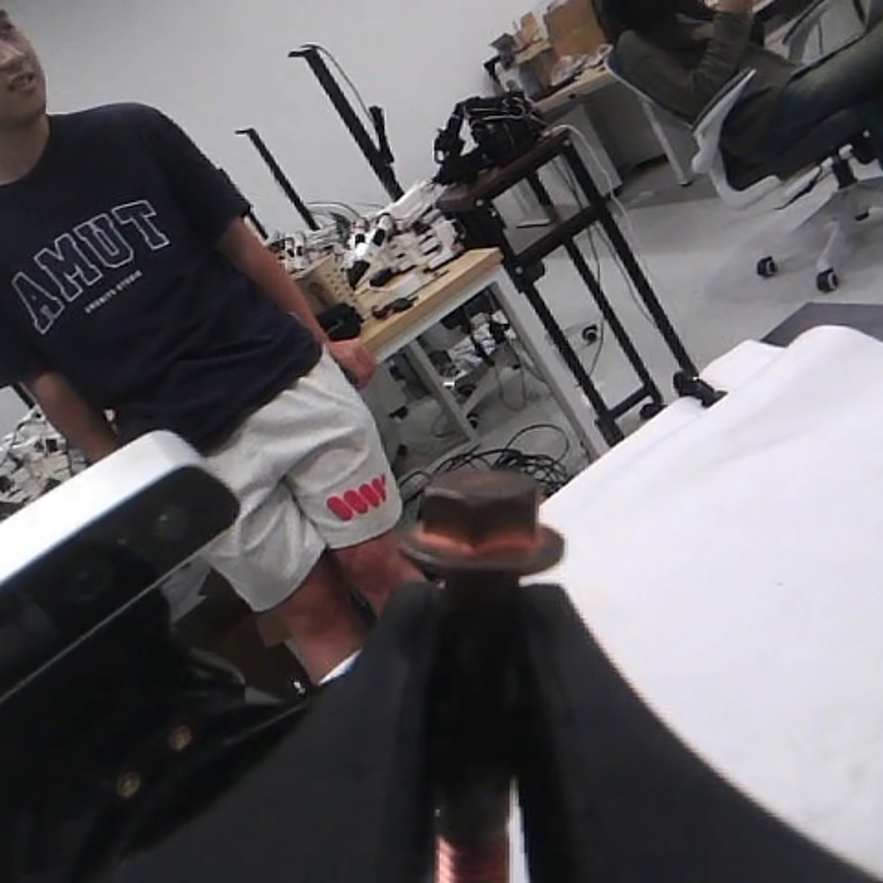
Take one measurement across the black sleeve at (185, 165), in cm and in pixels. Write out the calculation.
Actual size ≈ 7.8 cm
Endpoints: (167, 179), (203, 152)
Size in pixels = √((203 − 167)² + (179 − 152)²) = 45 px
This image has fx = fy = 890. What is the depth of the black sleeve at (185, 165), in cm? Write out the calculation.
Depth = focal length × actual size ÷ size in pixels = 890 × 7.8 ÷ 45 = 154.3 cm
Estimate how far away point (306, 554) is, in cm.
151.9
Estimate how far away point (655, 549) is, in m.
0.63
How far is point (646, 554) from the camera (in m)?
0.63
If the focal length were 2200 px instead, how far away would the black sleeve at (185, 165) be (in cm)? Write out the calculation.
Depth = focal length × actual size ÷ size in pixels = 2200 × 7.8 ÷ 45 = 381.3 cm
